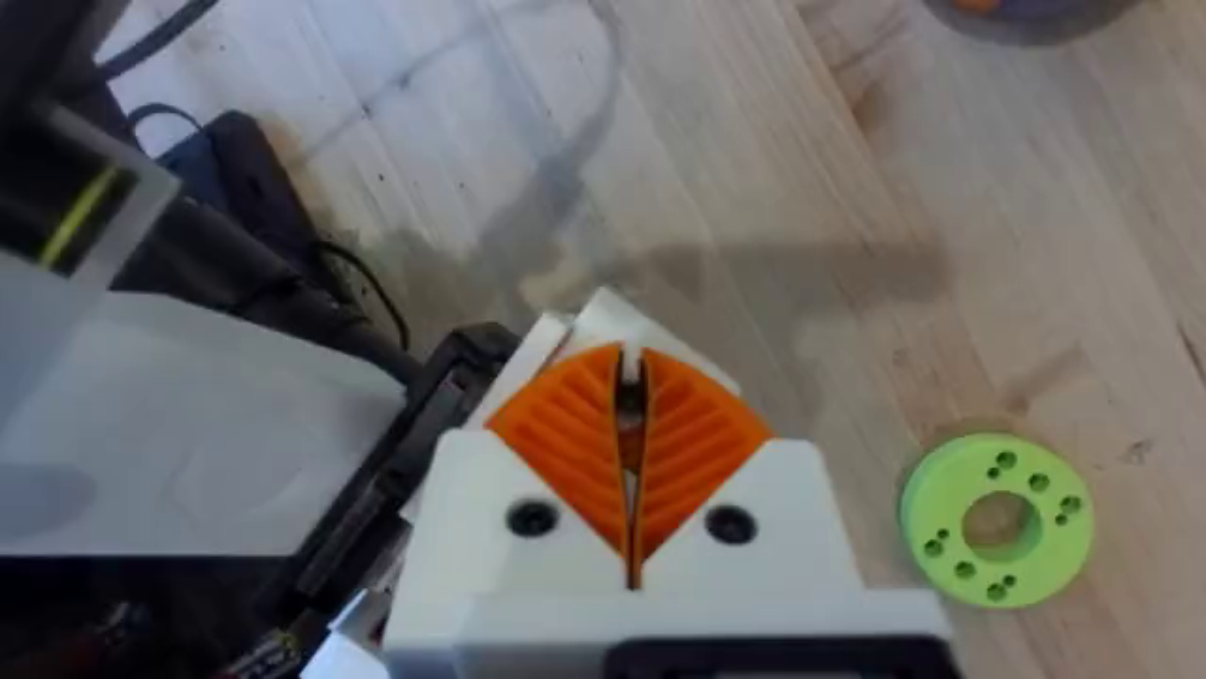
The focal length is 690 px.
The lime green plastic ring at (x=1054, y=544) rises 20 mm from the table.
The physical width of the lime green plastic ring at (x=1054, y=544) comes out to 92 mm.
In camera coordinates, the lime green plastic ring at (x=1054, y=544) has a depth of 345 mm.
